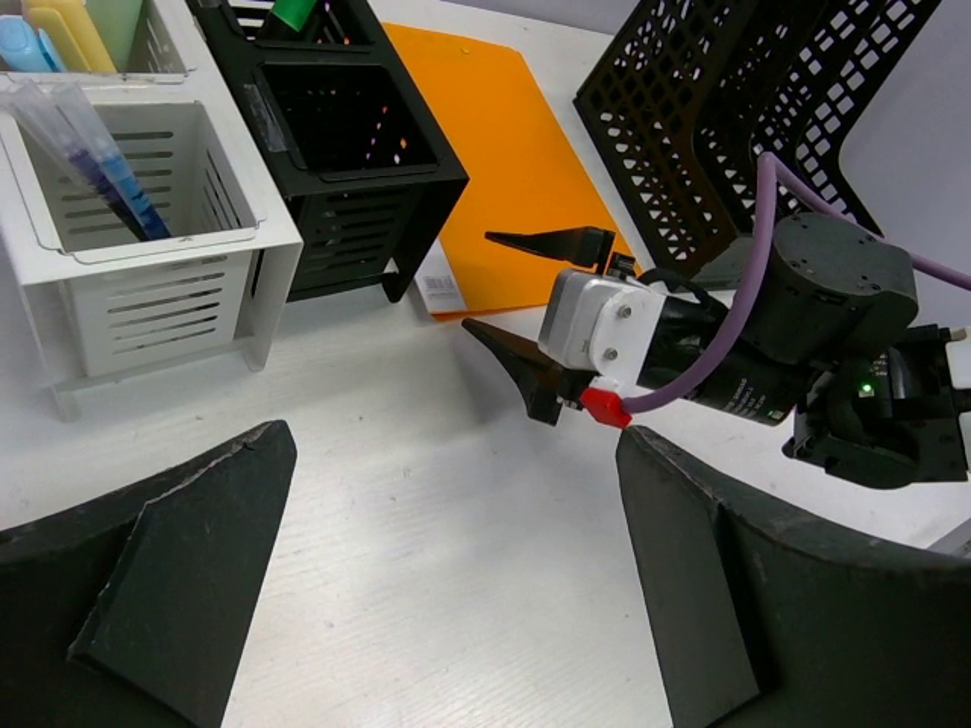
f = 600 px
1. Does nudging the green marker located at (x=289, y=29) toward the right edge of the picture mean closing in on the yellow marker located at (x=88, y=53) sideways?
no
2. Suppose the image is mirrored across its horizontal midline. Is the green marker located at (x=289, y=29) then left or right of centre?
left
